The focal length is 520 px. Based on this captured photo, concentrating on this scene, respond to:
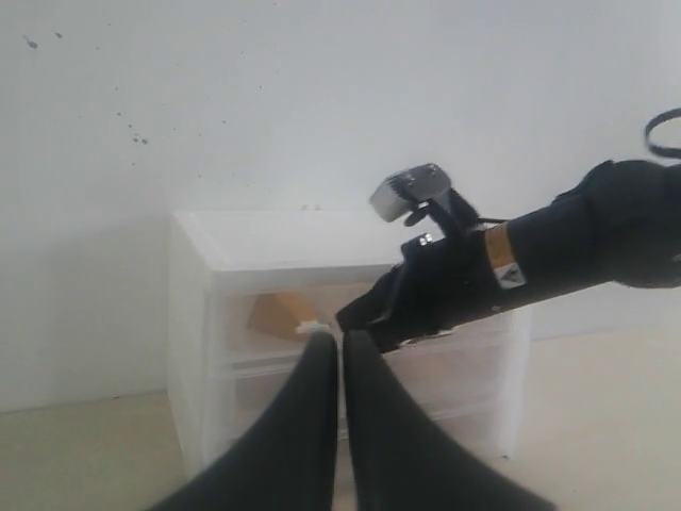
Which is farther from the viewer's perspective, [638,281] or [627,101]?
[627,101]

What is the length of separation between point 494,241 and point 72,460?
432 mm

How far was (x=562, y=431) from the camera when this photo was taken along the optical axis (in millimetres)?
608

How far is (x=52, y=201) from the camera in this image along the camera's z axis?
538mm

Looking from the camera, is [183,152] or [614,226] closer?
[614,226]

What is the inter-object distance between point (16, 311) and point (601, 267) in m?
0.545

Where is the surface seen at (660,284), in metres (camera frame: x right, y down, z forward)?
(0.205, 0.034, 0.337)

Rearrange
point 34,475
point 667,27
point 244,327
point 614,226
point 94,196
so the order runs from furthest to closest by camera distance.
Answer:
point 667,27, point 94,196, point 34,475, point 244,327, point 614,226

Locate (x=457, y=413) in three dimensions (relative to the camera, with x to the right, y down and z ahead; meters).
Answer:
(0.120, 0.184, 0.534)

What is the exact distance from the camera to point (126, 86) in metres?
0.541

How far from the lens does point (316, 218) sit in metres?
0.612

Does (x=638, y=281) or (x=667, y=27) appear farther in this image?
(x=667, y=27)

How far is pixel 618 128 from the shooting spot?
2.657ft

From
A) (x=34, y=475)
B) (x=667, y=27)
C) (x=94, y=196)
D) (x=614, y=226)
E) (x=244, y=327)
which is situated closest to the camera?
(x=614, y=226)

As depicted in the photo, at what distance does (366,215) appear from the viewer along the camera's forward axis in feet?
2.165

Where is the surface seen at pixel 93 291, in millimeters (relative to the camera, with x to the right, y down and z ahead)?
(-265, 64, 570)

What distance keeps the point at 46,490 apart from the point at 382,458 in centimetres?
50.1

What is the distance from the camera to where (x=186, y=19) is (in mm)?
548

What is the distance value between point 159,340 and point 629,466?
1.732 feet

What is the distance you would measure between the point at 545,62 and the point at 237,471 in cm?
77.5

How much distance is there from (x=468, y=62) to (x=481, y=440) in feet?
1.506

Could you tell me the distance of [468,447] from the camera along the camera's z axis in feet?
1.789

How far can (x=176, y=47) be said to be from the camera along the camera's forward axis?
55.0cm
